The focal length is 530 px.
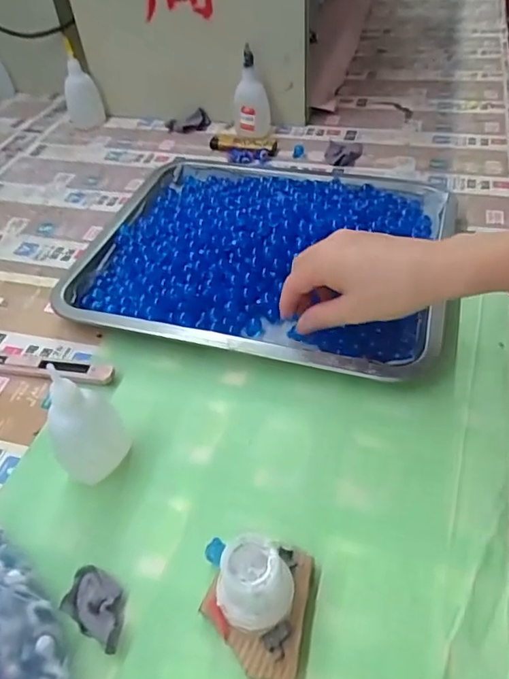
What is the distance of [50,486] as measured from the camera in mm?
336

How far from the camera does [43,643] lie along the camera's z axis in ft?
0.837

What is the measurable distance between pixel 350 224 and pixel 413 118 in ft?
1.041

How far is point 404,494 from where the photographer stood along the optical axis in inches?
12.39

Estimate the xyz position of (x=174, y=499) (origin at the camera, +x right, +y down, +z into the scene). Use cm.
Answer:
(-4.9, 9.8, 32.3)

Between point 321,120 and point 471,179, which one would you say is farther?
point 321,120

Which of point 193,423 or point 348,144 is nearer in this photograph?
point 193,423

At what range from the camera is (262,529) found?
0.305 metres

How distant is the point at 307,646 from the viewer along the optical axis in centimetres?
25.7

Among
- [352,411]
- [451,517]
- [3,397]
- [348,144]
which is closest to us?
[451,517]

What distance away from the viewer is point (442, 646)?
25.6 centimetres

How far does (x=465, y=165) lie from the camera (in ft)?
1.884

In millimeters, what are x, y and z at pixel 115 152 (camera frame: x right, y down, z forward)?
(-177, -238, 667)

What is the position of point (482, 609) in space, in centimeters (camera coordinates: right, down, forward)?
(11.5, 13.7, 26.7)

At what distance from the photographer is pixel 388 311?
33.4 centimetres

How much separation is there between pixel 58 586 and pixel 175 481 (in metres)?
0.085

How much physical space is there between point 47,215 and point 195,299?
25.6 cm

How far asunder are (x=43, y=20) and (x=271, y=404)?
745 mm

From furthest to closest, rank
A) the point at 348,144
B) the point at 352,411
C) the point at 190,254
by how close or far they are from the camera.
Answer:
the point at 348,144
the point at 190,254
the point at 352,411

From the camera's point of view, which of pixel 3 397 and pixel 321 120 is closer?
pixel 3 397

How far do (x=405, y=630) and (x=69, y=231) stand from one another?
463 millimetres

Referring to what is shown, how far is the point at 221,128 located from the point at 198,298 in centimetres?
36.4

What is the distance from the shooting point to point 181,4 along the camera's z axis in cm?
62.0
